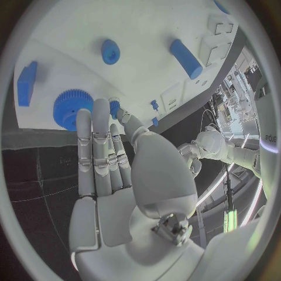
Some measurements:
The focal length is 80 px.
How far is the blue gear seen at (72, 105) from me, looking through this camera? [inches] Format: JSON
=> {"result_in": 2.8}
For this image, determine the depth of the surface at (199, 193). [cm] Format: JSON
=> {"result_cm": 93.0}
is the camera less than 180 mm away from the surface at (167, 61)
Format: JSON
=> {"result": true}
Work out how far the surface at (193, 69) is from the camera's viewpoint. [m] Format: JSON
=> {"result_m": 0.051}
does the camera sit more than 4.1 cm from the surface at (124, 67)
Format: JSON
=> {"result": true}
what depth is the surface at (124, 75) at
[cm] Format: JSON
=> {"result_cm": 8.2}
